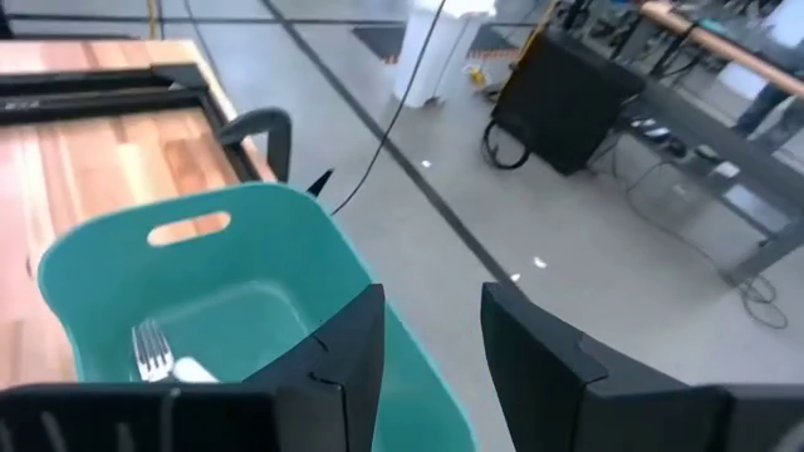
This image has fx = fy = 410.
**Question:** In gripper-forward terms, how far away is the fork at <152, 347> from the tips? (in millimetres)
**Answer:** 177 mm

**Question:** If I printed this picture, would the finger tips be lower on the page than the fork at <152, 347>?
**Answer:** no

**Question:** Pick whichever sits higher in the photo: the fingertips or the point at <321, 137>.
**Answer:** the point at <321, 137>

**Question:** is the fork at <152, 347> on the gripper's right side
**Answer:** no

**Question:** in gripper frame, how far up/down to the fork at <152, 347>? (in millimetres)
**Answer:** down by 150 mm

